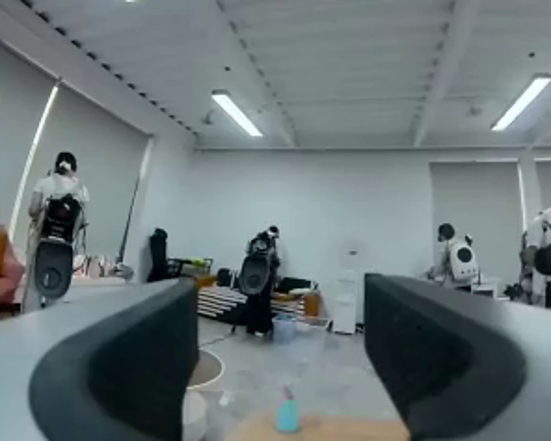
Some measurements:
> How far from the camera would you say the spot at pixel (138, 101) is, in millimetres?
3401mm.
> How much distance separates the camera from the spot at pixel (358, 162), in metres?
4.107m.
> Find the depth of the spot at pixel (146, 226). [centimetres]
399.7cm.
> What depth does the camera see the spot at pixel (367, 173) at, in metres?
4.057m.
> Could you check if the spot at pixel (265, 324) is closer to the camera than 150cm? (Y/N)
N.
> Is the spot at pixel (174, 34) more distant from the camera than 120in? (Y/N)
N.
